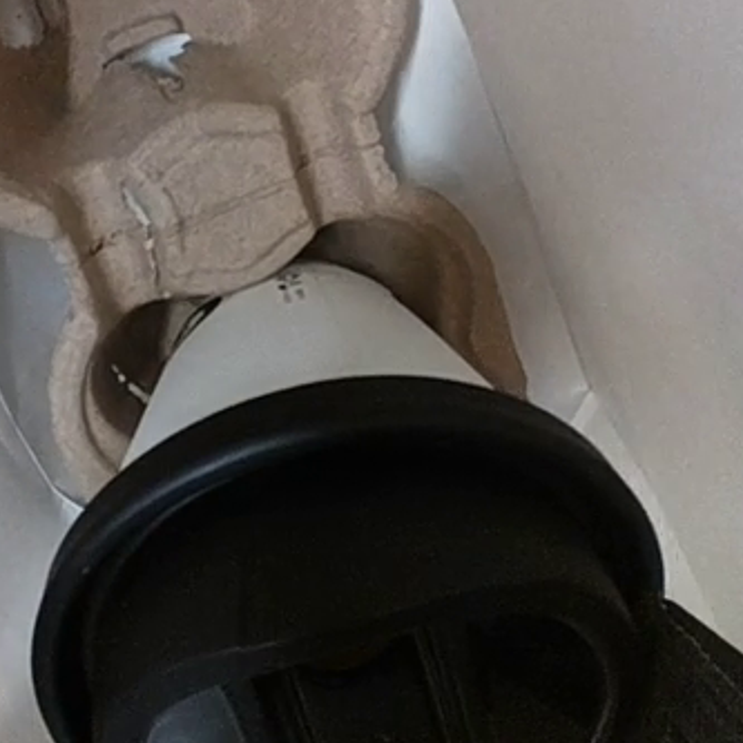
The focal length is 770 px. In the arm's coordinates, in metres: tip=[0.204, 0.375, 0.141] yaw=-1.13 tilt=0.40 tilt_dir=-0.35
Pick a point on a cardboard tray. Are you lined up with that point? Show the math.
Cardboard tray: pixel (132, 23)
Where the gripper would land: (303, 656)
Error right in the picture ≈ -0.009 m
Error up in the picture ≈ 0.098 m
Picture right, in the arm's axes = (cos(yaw), sin(yaw)) = (cos(-1.13), sin(-1.13)) = (0.427, -0.904)
Picture up, in the arm's axes = (-sin(yaw), cos(yaw)) = (0.904, 0.427)
Move = error right · picture right + error up · picture up = -0.009 · (0.427, -0.904) + 0.098 · (0.904, 0.427) = (0.085, 0.050) m
Target = tip + move = (0.204, 0.375) + (0.085, 0.050) = (0.289, 0.425) m
Distance to move = √(0.085² + 0.050²) = 0.099 m
Lined up (within 0.02 m)? 0.099 ≥ 0.02, so no
